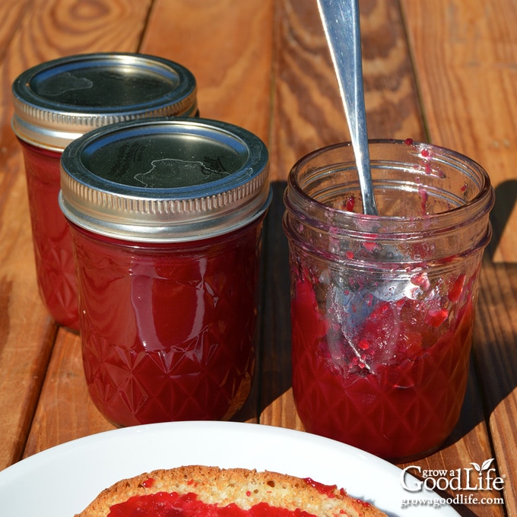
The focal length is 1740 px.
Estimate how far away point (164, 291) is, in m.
0.613
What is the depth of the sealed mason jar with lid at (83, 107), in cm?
67.4
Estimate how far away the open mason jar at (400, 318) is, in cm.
60.8
